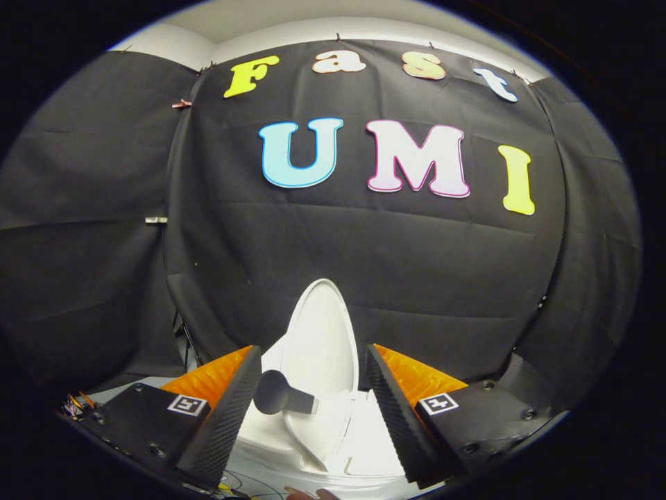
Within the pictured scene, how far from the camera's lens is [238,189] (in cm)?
86.5

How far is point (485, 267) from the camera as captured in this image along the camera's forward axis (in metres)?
0.724

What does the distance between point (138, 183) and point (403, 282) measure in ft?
4.097

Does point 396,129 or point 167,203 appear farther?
point 167,203

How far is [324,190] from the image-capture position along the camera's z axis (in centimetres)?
80.0

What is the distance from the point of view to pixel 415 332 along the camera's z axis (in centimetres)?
86.3

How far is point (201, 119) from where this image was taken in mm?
768

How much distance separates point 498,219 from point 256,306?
1167 millimetres

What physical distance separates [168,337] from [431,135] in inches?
72.24

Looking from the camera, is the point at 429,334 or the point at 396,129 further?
the point at 429,334

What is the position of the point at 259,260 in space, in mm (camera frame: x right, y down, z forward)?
(-317, 50, 935)

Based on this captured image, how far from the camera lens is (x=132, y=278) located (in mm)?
747

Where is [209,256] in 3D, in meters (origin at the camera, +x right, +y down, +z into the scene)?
(-0.618, 0.035, 0.997)

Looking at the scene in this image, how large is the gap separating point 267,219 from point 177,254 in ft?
1.926

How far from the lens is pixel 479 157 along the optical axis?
629mm

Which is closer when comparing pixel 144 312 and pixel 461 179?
pixel 461 179

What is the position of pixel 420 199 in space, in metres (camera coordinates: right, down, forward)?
(0.310, -0.204, 0.732)

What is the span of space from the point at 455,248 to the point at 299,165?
68.5cm

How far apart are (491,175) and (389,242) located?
1.710ft

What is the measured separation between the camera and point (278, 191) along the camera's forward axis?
0.839 metres

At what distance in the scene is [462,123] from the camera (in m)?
0.606
